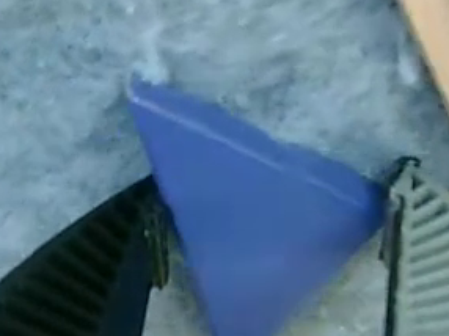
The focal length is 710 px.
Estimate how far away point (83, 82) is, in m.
0.106
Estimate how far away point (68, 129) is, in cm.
11.0
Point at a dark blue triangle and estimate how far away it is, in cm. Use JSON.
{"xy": [273, 215], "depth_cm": 11.3}
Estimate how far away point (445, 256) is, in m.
0.097
